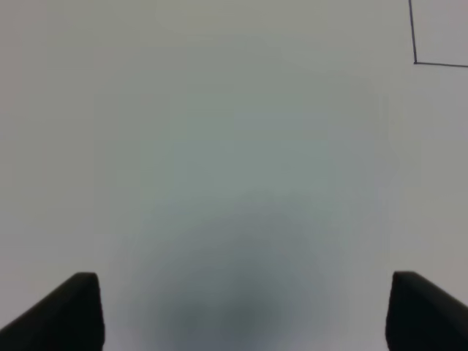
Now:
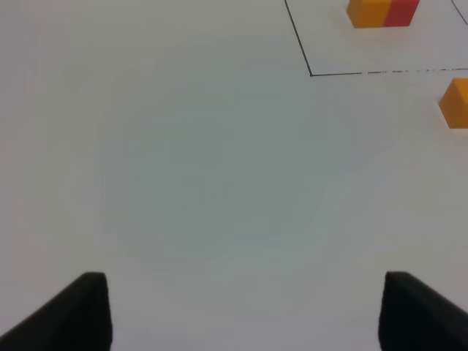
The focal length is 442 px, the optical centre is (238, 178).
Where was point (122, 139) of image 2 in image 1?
[193, 130]
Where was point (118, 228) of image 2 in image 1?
[182, 238]
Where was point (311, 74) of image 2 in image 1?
[416, 62]
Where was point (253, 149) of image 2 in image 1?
[329, 160]
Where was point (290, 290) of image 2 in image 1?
[342, 334]
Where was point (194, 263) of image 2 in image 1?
[252, 289]
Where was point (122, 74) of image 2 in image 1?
[199, 41]
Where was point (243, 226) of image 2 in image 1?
[305, 254]
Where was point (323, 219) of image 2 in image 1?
[390, 258]
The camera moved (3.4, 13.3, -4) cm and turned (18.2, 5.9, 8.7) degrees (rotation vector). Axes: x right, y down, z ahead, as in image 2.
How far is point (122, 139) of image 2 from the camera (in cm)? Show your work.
Match in image 1: (193, 130)
Lens distortion: small
With the camera's turn undone = (193, 130) rotated by (-18.2, -5.9, -8.7) degrees = (149, 283)
Parallax in y = 283 - 139 = 144 px
Pixels from centre = 283 - 178 = 105 px
Depth = (focal length × move down - pixels from centre × move ahead) / parallax = (442 × 13.3 - 105 × (-4)) / 144 = (5878.6 - (-420)) / 144 = 6298.6 / 144 = 43.7 cm
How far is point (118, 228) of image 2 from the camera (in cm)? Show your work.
Match in image 1: (182, 238)
Lens distortion: small
With the camera's turn undone = (182, 238) rotated by (-18.2, -5.9, -8.7) degrees = (149, 408)
Parallax in y = 408 - 228 = 180 px
Pixels from centre = 408 - 178 = 230 px
Depth = (focal length × move down - pixels from centre × move ahead) / parallax = (442 × 13.3 - 230 × (-4)) / 180 = (5878.6 - (-920)) / 180 = 6798.6 / 180 = 37.8 cm
